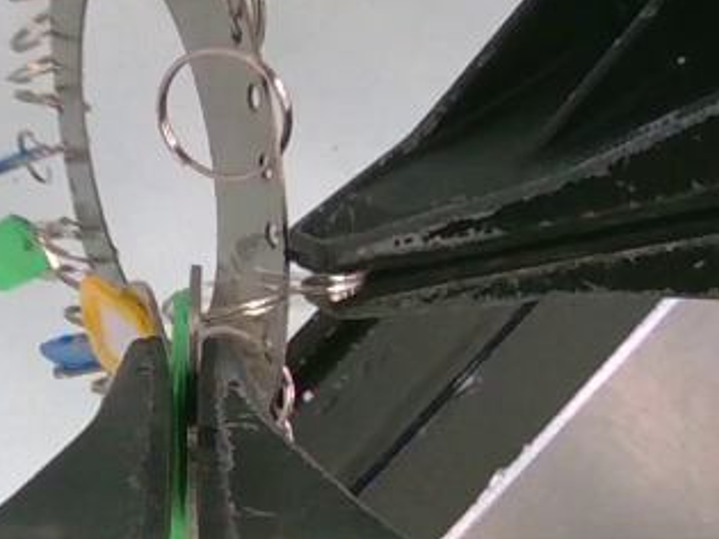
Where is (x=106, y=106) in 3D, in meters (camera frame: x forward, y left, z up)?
(0.419, 0.111, 0.072)

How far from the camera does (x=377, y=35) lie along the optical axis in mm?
466

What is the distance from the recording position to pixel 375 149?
1.572ft

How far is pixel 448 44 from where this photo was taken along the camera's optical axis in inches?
19.04

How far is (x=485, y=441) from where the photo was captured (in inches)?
21.19

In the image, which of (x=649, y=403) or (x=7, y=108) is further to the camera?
(x=649, y=403)

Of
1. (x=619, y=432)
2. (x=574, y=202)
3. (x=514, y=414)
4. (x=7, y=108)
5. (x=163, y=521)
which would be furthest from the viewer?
(x=619, y=432)

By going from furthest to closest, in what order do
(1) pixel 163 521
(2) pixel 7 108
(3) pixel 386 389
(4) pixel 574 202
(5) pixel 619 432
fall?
(5) pixel 619 432, (3) pixel 386 389, (2) pixel 7 108, (4) pixel 574 202, (1) pixel 163 521

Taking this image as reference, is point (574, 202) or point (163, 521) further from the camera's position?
point (574, 202)

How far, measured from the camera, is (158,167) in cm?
43.4

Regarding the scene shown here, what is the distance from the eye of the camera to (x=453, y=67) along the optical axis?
0.487m

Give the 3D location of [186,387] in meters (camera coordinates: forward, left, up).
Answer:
(0.122, 0.022, -0.015)

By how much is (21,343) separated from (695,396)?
1.247 feet

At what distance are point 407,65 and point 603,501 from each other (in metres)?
0.276

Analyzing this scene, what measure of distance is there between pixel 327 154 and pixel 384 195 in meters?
0.319

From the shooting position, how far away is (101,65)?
1.356 ft

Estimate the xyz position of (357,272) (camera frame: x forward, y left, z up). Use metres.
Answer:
(0.150, 0.001, 0.000)

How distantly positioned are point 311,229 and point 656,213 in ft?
0.161

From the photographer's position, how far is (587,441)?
0.571 metres

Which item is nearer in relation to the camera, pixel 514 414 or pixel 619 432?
pixel 514 414

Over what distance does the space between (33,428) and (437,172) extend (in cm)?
33.8

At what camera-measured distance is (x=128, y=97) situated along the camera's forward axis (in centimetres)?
42.1
